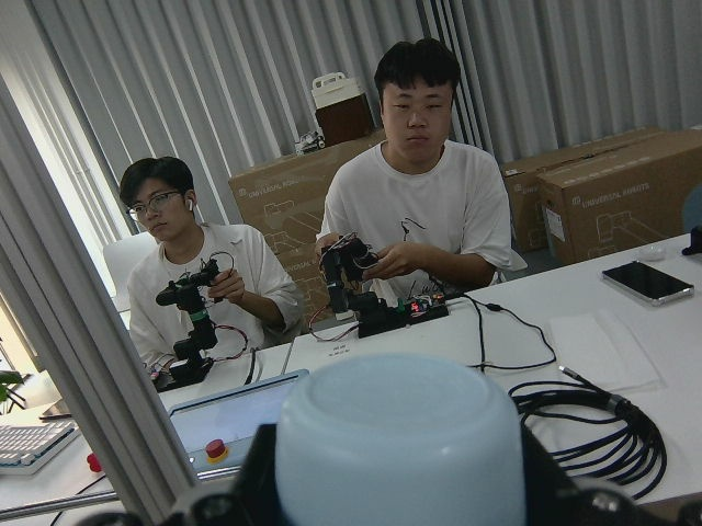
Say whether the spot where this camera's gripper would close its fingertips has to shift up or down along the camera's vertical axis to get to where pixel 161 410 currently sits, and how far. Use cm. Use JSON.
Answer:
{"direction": "down", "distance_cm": 6.8}

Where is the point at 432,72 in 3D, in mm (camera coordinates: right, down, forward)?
(180, -431, 1155)

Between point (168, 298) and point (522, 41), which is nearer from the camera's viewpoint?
point (168, 298)

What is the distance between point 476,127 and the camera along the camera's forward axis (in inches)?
124.22

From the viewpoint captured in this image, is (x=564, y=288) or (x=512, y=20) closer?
(x=564, y=288)

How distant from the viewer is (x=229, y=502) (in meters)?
0.109

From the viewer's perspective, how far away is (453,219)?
4.648 feet

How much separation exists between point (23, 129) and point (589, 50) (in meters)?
3.330

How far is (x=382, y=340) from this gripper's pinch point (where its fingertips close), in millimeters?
898

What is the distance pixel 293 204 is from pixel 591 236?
5.119 feet

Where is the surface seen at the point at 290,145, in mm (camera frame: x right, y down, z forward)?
(-393, -735, 3177)

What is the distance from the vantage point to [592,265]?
1.072m

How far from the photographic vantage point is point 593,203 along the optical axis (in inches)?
97.68

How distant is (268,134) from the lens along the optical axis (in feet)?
10.262

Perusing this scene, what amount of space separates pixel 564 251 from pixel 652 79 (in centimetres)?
131.8

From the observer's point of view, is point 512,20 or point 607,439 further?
point 512,20

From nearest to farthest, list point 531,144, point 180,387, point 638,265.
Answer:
1. point 638,265
2. point 180,387
3. point 531,144

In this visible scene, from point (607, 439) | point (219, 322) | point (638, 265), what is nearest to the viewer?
point (607, 439)

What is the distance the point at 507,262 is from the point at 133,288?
43.08 inches

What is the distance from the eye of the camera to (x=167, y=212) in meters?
1.385

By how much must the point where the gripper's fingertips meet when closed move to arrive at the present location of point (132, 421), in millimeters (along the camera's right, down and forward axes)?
(-193, 72, 257)

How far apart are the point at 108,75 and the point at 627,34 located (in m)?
3.082

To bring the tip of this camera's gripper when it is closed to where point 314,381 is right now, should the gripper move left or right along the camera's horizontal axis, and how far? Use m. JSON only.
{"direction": "left", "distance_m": 0.022}

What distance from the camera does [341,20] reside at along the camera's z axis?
2.939 meters

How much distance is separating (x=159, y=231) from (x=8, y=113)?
1.090 metres

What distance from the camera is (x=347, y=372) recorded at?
13.6cm

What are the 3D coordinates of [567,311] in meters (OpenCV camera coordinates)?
(0.394, 0.090, 0.938)
